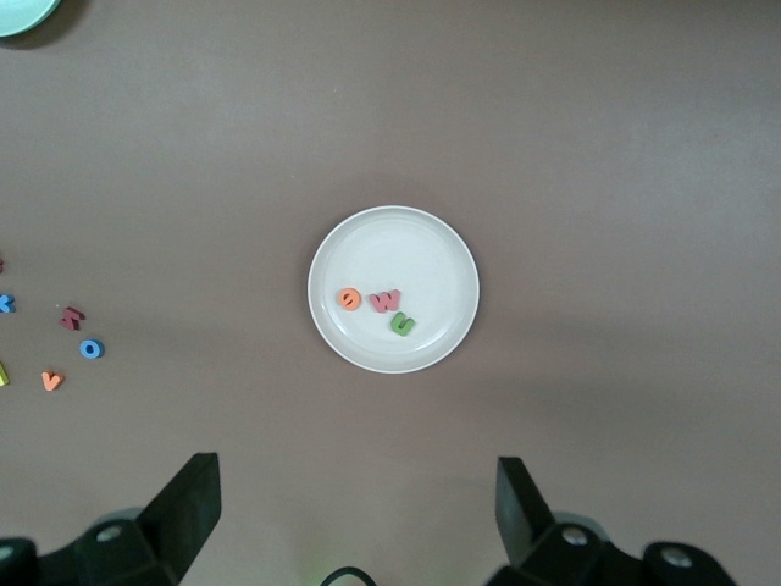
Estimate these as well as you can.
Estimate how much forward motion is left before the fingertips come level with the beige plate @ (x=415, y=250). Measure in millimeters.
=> 401 mm or so.
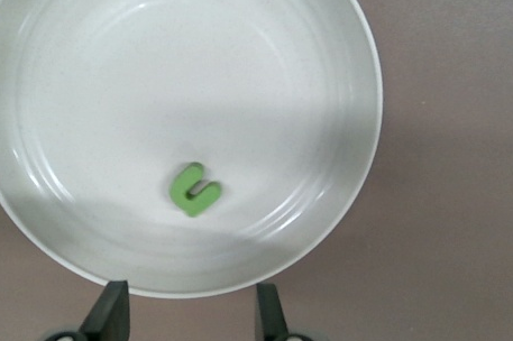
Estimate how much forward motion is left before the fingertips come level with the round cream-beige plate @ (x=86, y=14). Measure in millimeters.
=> 59 mm or so.
